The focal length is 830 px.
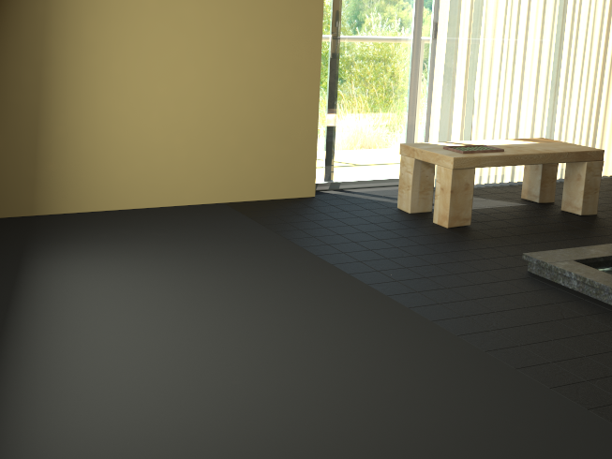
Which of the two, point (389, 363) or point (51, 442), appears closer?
point (51, 442)

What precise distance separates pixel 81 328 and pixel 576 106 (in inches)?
174

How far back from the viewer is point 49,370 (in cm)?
263

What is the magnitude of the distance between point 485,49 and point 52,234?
315 cm

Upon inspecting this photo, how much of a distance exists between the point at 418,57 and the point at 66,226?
2.68 meters

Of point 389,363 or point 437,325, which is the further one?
point 437,325

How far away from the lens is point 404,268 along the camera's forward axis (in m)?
3.91

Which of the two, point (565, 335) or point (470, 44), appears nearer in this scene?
point (565, 335)

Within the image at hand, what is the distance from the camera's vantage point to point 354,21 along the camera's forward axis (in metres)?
5.37

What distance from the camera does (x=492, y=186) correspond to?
19.5ft

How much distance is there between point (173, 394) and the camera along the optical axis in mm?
2522

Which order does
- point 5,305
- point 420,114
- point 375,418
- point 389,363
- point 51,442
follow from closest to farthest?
point 51,442 < point 375,418 < point 389,363 < point 5,305 < point 420,114

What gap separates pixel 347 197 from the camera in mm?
5380

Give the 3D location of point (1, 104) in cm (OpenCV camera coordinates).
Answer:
(-162, -66, 430)

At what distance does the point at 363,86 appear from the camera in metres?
5.52

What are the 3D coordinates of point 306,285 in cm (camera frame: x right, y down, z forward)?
(0, 24, 360)

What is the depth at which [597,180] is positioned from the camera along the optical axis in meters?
5.14

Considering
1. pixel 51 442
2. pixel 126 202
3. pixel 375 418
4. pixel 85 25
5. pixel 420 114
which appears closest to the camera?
pixel 51 442

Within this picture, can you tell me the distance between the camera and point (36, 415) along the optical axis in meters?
2.34

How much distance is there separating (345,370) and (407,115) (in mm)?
3265

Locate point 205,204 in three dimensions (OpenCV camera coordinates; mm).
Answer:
(-606, -150, 4996)

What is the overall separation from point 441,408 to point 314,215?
240 centimetres

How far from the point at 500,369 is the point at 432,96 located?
3.02 metres
